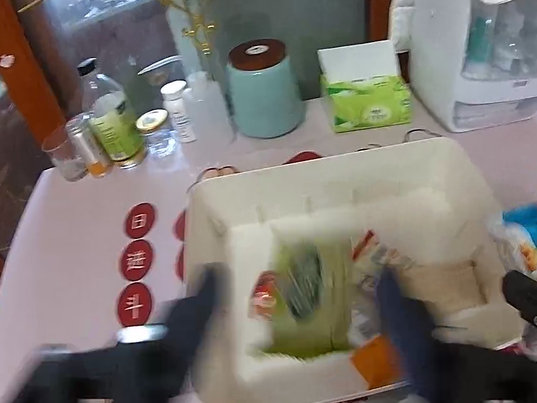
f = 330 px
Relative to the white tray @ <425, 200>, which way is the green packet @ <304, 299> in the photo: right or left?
left

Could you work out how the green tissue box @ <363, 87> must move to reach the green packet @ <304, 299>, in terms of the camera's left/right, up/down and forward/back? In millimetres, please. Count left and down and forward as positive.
[+96, +264, -165]

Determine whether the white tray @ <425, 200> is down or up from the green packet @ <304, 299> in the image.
up

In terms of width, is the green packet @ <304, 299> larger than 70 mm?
yes

